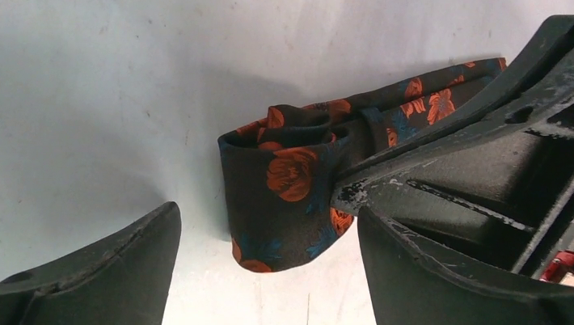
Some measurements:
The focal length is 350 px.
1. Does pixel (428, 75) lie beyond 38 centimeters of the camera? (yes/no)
no
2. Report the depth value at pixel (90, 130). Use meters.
0.129 meters
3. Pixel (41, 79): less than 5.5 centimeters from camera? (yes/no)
no
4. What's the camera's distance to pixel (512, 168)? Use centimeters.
13.5 centimeters
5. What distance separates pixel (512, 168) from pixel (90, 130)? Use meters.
0.162 meters
